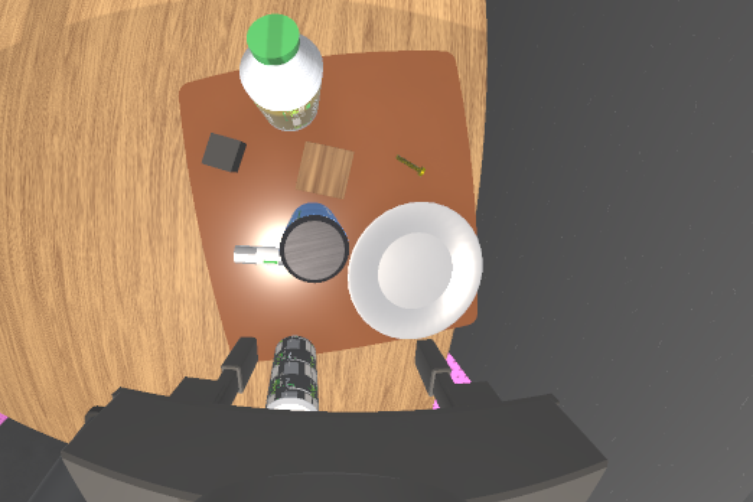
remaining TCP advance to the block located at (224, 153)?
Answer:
20 cm
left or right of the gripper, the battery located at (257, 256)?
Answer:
left
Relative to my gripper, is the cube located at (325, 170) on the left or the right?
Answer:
left
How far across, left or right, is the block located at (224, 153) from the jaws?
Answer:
left by 12 cm
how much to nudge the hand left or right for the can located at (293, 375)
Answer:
left by 4 cm
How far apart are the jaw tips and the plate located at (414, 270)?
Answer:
27 cm
